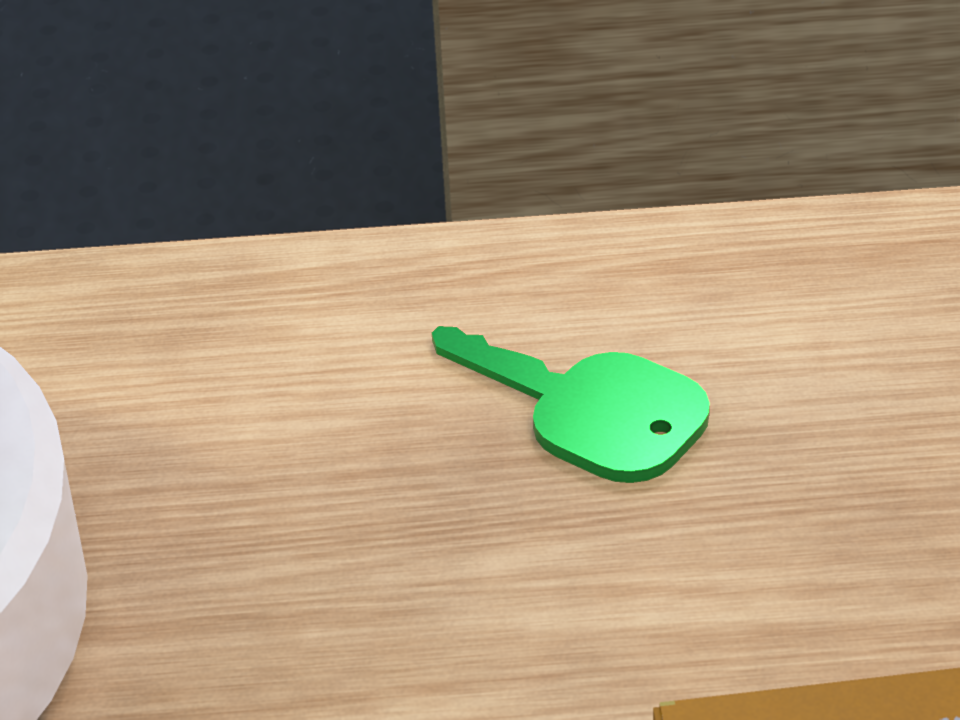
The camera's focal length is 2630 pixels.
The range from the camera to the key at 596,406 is 46.9cm.
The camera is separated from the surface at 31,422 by 42.4cm.
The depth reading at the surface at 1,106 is 209.4cm.
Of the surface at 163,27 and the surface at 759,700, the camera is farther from the surface at 163,27.
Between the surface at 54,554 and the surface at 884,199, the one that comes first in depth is the surface at 54,554.
